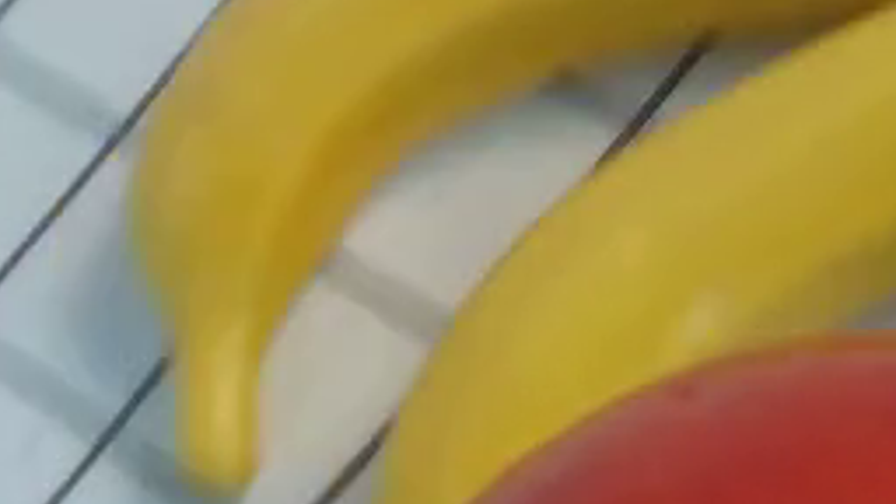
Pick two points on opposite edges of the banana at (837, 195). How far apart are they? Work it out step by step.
Physical size ≈ 3.5 cm
Edges: (773, 68), (888, 296)
Size in pixels = √((888 - 773)² + (296 - 68)²) = 255 px
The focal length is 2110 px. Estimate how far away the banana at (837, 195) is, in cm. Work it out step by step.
Depth = focal length × physical size / size in pixels = 2110 × 3.5 / 255 = 29.0 cm
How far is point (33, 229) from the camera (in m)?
0.374
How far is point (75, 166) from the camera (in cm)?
37.5
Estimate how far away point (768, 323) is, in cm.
28.7
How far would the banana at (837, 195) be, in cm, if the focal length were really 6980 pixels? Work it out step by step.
Depth = focal length × physical size / size in pixels = 6980 × 3.5 / 255 = 95.8 cm
